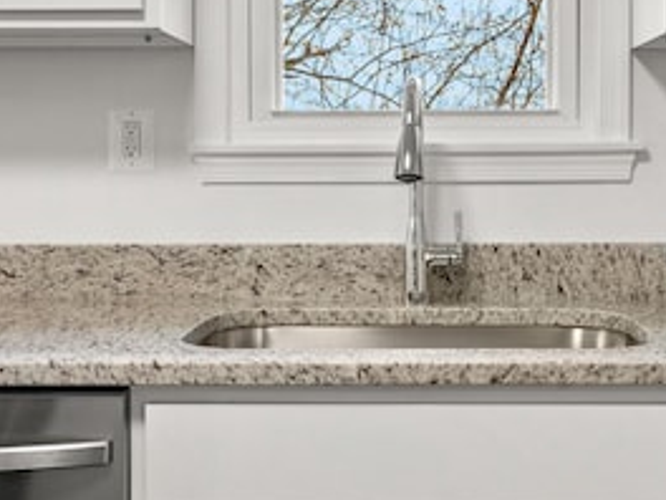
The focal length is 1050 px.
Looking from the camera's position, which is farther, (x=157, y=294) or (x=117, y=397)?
(x=157, y=294)

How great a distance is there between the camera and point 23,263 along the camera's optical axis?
2.11 m

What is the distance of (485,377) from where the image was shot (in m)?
1.44

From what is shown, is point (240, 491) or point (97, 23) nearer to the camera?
point (240, 491)

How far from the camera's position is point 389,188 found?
2.08 metres

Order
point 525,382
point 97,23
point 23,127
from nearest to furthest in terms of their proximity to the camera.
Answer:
point 525,382
point 97,23
point 23,127

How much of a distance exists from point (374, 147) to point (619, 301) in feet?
1.84

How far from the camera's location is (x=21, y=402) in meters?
1.47

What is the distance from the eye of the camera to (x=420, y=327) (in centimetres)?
199

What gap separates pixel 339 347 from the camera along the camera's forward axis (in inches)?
79.0

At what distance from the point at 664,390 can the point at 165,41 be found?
3.72 ft

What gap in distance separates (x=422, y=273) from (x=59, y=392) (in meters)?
0.74

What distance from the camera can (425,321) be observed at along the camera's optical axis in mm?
1990

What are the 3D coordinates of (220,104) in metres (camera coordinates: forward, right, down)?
(2.09, -0.22, -0.29)

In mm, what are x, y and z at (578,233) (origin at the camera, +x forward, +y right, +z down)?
(2055, 487, -33)

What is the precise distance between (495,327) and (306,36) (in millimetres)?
703

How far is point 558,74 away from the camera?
2078mm

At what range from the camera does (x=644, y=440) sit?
56.6 inches

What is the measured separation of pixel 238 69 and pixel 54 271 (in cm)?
54

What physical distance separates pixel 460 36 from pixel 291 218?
51 cm

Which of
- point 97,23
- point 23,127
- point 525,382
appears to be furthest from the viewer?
point 23,127

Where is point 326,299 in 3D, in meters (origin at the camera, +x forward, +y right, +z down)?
(2.07, -0.01, 0.09)
